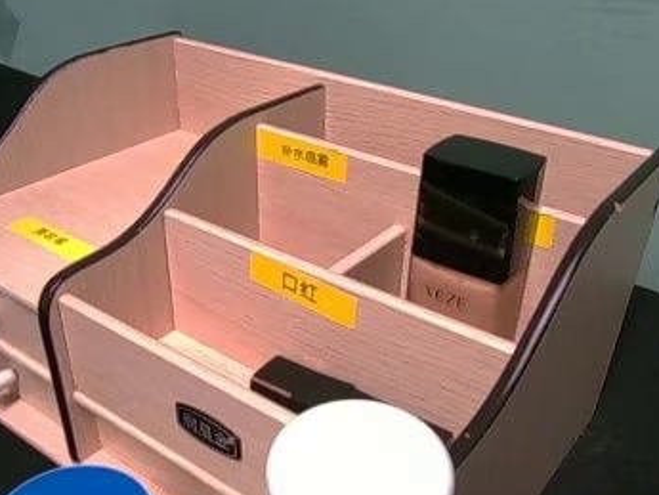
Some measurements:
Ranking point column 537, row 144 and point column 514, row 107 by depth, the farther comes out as point column 514, row 107.
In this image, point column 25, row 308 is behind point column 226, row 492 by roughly 4.1 centimetres.
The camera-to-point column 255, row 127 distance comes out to 34.7 centimetres.
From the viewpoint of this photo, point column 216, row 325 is 32.0 centimetres away.
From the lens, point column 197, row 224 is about 30.6 centimetres away.
